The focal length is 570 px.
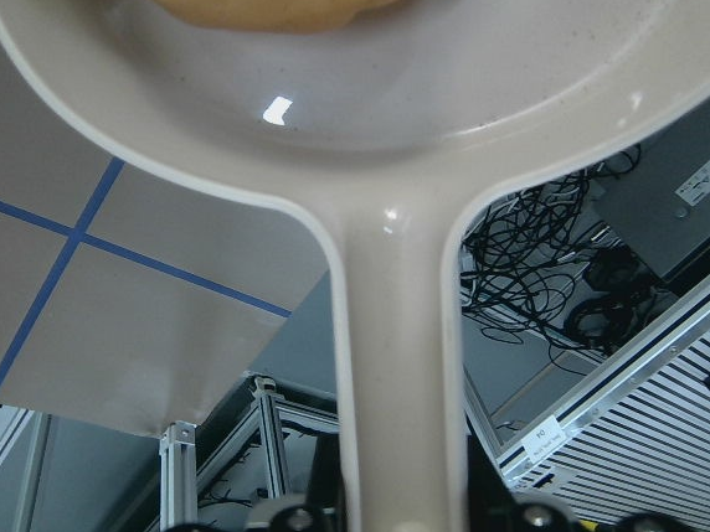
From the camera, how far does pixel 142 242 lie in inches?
20.50

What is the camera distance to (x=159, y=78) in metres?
0.170

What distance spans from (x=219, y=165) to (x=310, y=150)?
3.2 cm

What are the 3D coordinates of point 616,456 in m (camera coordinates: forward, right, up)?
(0.987, 0.450, -0.329)

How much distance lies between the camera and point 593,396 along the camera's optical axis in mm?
892

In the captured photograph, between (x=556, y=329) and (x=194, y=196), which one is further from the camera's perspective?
(x=556, y=329)

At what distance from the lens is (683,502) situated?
1177 mm

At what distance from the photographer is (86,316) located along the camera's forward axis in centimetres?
55.6

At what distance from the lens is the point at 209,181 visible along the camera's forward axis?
13.8cm

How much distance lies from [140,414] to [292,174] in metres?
0.584

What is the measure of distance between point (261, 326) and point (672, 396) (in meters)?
0.674

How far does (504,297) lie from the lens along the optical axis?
1.553 meters

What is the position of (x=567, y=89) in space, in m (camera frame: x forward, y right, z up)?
(0.165, 0.062, 0.051)

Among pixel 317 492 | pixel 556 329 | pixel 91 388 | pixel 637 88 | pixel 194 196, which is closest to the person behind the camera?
pixel 317 492

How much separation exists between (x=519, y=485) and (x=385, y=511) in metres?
0.938

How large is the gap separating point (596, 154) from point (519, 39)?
51 millimetres

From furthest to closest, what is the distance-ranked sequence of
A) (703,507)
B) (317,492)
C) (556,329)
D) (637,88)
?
(556,329), (703,507), (637,88), (317,492)

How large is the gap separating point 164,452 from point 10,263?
10.92 inches

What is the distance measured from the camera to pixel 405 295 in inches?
5.34

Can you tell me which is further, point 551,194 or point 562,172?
point 551,194

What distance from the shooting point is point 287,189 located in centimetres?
14.9

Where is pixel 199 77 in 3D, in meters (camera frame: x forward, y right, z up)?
(0.175, -0.047, 0.058)

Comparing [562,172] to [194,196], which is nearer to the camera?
[562,172]
